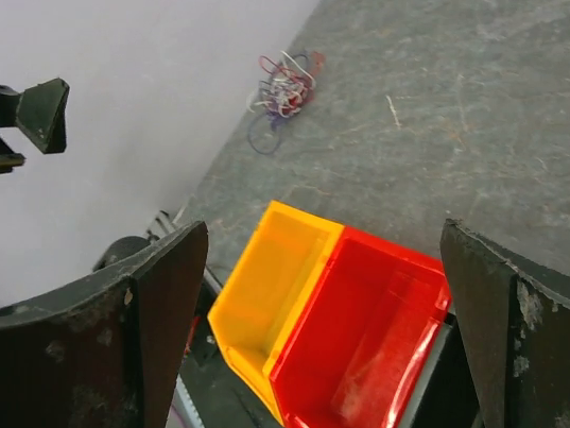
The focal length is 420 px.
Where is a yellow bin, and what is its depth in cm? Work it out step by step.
Pixel: (253, 315)
Endpoints: (241, 378), (295, 209)
Apparent size = √((295 − 241)² + (378 − 209)²) = 177 px
Actual size ≈ 17.7 cm
Depth = focal length × actual size / apparent size = 420 × 17.7 / 177 = 42.0 cm
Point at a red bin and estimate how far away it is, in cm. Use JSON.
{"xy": [345, 372], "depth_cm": 37.8}
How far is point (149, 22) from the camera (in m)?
0.74
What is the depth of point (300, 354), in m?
0.34
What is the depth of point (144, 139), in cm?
78.6
